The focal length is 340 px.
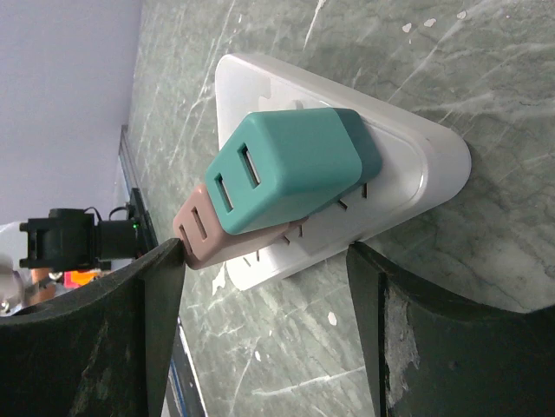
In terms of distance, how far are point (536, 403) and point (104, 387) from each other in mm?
86

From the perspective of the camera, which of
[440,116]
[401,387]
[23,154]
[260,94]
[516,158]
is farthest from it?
[23,154]

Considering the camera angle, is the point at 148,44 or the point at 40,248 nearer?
the point at 40,248

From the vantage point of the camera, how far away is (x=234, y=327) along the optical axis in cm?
28.3

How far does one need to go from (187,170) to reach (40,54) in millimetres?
415

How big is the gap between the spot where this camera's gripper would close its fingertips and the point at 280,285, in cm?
8.4

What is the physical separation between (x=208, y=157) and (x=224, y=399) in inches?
8.67

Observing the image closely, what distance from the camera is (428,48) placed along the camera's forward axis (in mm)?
137

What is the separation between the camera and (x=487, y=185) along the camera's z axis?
11.8cm

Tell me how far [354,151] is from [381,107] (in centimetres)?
3.3

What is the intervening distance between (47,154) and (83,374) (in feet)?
2.465

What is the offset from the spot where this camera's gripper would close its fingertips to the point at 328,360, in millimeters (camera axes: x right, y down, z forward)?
(27, 68, 37)

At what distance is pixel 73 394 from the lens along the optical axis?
0.069 metres

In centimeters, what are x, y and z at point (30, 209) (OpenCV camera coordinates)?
(-55.3, 0.8, 73.6)

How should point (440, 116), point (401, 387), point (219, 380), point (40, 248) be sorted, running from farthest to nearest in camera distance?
point (40, 248) > point (219, 380) > point (440, 116) > point (401, 387)

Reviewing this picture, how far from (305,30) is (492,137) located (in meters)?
0.132

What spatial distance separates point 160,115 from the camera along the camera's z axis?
1.551 feet

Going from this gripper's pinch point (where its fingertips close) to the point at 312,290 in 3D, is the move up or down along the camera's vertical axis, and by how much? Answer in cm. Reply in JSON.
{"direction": "down", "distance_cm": 3.2}

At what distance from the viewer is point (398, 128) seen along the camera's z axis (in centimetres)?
10.5

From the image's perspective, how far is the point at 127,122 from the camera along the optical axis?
70.7cm

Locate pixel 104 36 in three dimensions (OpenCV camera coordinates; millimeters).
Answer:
(-313, -296, 588)

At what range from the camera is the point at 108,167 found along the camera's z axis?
754mm

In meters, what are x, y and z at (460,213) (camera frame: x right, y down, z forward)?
(0.066, 0.003, 0.126)

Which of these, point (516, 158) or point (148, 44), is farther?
point (148, 44)

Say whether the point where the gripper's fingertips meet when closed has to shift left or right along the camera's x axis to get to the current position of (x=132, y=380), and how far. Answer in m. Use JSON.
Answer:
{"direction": "left", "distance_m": 0.039}

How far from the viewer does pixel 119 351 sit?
0.287 ft

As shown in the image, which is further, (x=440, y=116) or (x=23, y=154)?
(x=23, y=154)
